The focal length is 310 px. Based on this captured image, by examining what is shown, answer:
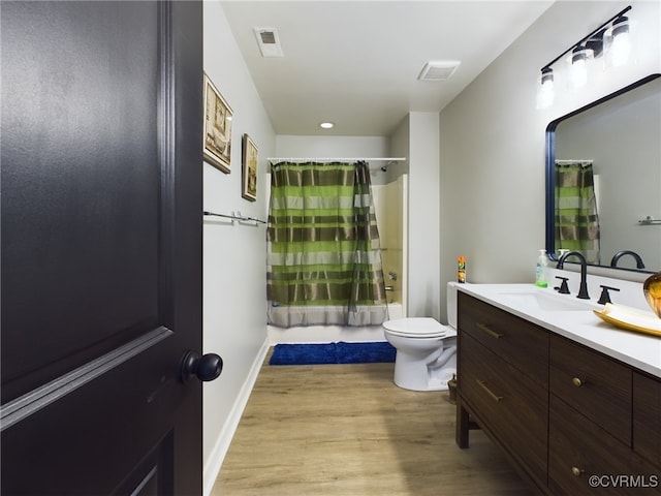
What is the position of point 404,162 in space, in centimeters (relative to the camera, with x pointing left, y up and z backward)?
(-73, 85, -305)

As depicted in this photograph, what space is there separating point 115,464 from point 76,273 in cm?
26

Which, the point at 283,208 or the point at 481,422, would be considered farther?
the point at 283,208

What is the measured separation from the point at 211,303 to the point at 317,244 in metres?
1.77

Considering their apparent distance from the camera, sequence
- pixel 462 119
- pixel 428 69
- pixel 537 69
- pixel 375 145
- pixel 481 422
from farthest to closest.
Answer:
1. pixel 375 145
2. pixel 462 119
3. pixel 428 69
4. pixel 537 69
5. pixel 481 422

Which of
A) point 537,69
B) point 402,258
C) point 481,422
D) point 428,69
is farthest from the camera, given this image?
point 402,258

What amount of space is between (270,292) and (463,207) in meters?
1.94

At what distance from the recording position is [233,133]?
5.92 feet

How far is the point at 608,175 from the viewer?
1268 millimetres

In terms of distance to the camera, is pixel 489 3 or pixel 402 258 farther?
pixel 402 258

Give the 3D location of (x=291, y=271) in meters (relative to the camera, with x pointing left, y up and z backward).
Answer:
(0.39, -0.23, -3.09)

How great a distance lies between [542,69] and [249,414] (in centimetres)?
254

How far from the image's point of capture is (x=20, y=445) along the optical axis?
288mm

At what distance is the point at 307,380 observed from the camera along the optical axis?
7.83 feet

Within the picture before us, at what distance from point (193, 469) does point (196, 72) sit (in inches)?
33.2

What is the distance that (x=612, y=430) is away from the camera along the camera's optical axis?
0.75 metres

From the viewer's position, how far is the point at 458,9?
1.56 m

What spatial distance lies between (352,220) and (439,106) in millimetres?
1299

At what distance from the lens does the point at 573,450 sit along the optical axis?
869mm

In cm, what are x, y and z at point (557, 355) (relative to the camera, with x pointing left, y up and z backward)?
(-68, -32, -92)

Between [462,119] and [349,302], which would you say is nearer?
[462,119]

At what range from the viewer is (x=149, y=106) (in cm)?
50

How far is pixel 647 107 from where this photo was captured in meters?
1.13
